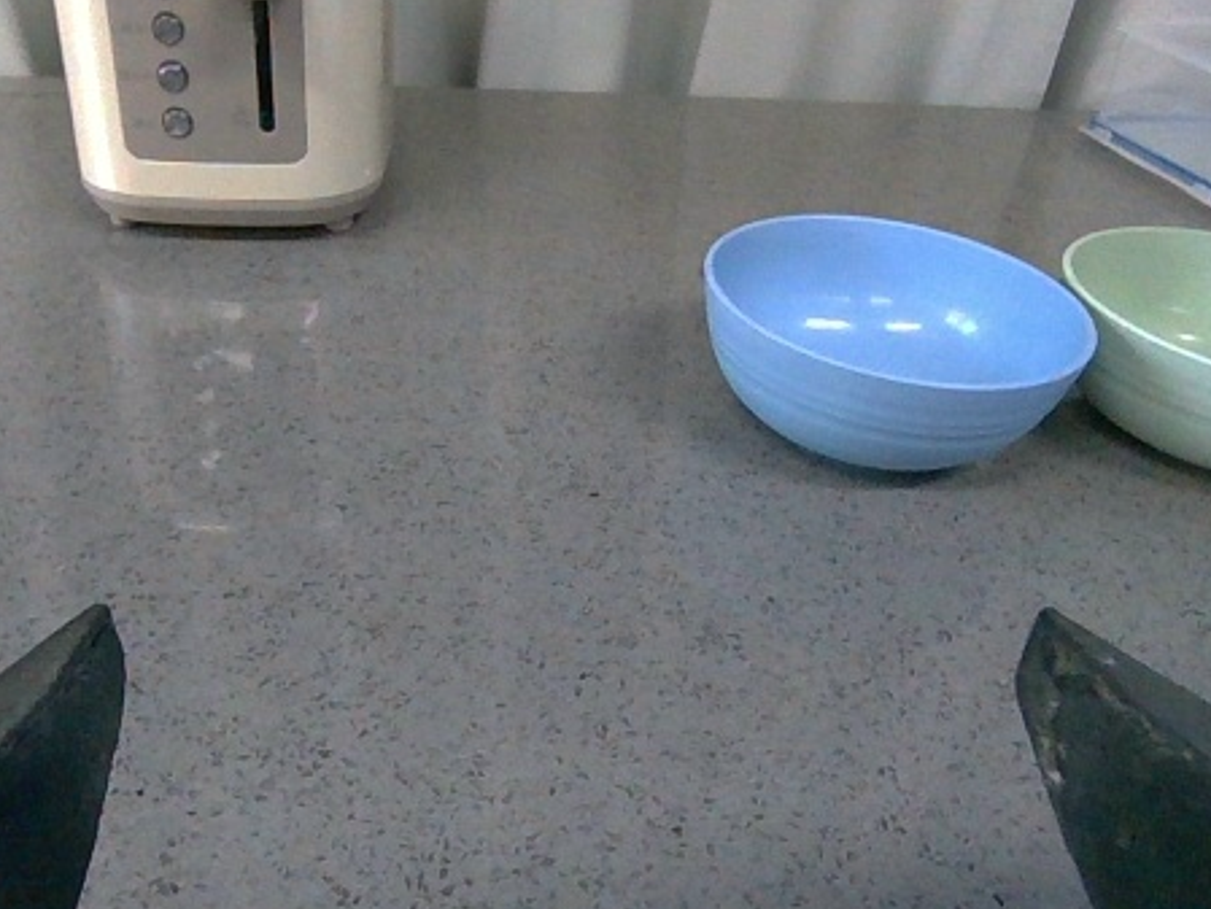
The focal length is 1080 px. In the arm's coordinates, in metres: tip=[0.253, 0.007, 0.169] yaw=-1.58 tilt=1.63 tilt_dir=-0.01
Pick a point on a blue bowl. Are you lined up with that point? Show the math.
Blue bowl: pixel (888, 343)
Going straight down, the gripper lands: below the picture
Gap right in the picture ~ 0.170 m
Gap up in the picture ~ 0.325 m
Picture right, in the arm's axes = (cos(yaw), sin(yaw)) = (cos(-1.58), sin(-1.58)) = (-0.009, -1.000)
Picture up, in the arm's axes = (-sin(yaw), cos(yaw)) = (1.000, -0.009)
Move = gap right * picture right + gap up * picture up = 0.170 * (-0.009, -1.000) + 0.325 * (1.000, -0.009) = (0.323, -0.173) m
Goal = tip + move = (0.253, 0.007) + (0.323, -0.173) = (0.576, -0.166) m
Length of the move = sqrt(0.323**2 + (-0.173)**2) = 0.366 m
Lined up (within 0.02 m)? 0.366 >= 0.02, so no
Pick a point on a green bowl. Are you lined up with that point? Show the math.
Green bowl: pixel (1206, 365)
Going straight down, the gripper lands: below the picture
Gap right in the picture ~ 0.243 m
Gap up in the picture ~ 0.244 m
Picture right, in the arm's axes = (cos(yaw), sin(yaw)) = (cos(-1.58), sin(-1.58)) = (-0.009, -1.000)
Picture up, in the arm's axes = (-sin(yaw), cos(yaw)) = (1.000, -0.009)
Move = gap right * picture right + gap up * picture up = 0.243 * (-0.009, -1.000) + 0.244 * (1.000, -0.009) = (0.242, -0.245) m
Goal = tip + move = (0.253, 0.007) + (0.242, -0.245) = (0.495, -0.238) m
Length of the move = sqrt(0.242**2 + (-0.245)**2) = 0.344 m
Lined up (within 0.02 m)? 0.344 >= 0.02, so no
